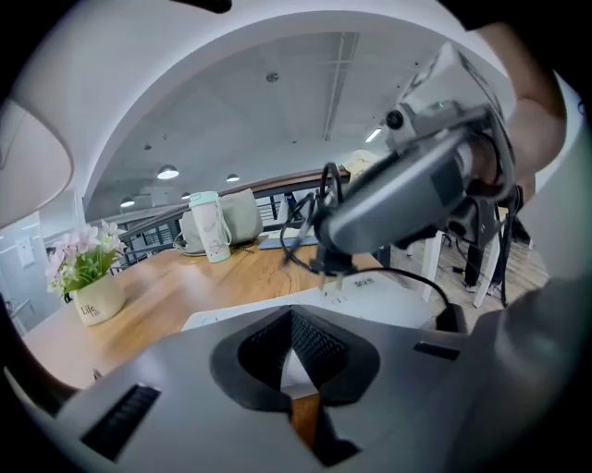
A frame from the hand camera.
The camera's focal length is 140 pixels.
When you look at this photo, can you tell me which of the two, pixel (242, 187) or pixel (351, 214), is positioned farther away from the camera that took it?
(A) pixel (351, 214) (B) pixel (242, 187)
=> B
When you look at this photo, can you tell me which of the two, pixel (398, 125) or pixel (356, 158), is positioned farther away from the camera that took it?
(A) pixel (356, 158) (B) pixel (398, 125)
=> A
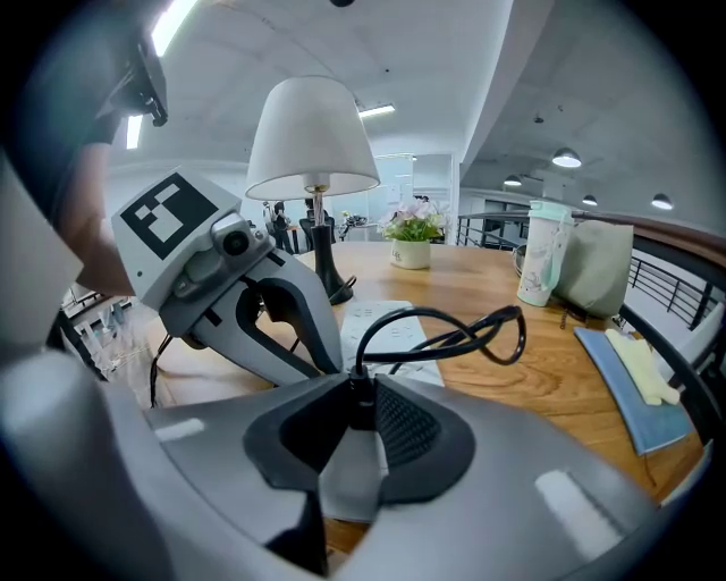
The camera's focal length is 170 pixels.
When you look at this photo, can you tell me which of the two, pixel (355, 224) or pixel (372, 193), is positioned farther away from the camera that took it?
(A) pixel (372, 193) (B) pixel (355, 224)
=> A
When you look at this photo, can you tell me which of the two, pixel (245, 390) or pixel (340, 156), is positioned farther away from the camera that took it?
(A) pixel (340, 156) (B) pixel (245, 390)
=> A
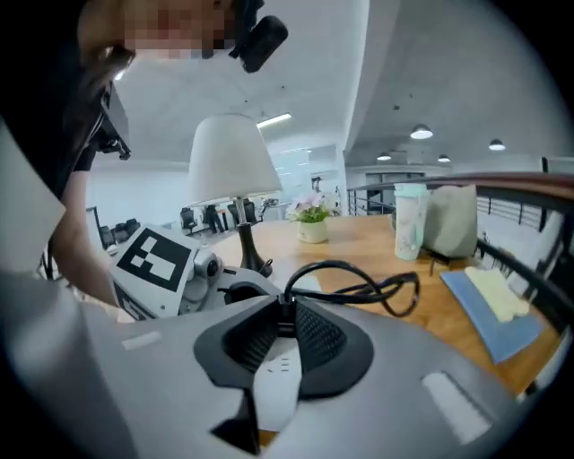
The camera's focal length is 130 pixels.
When you look at this photo, can you tell me which of the two, pixel (209, 124) or pixel (320, 272), is positioned farther away from the camera that took it?
(A) pixel (209, 124) (B) pixel (320, 272)
=> B
When you look at this photo, can you tell me which of the two, pixel (243, 318) or pixel (401, 311), is positioned farther away from the camera that took it?
(A) pixel (401, 311) (B) pixel (243, 318)
=> A
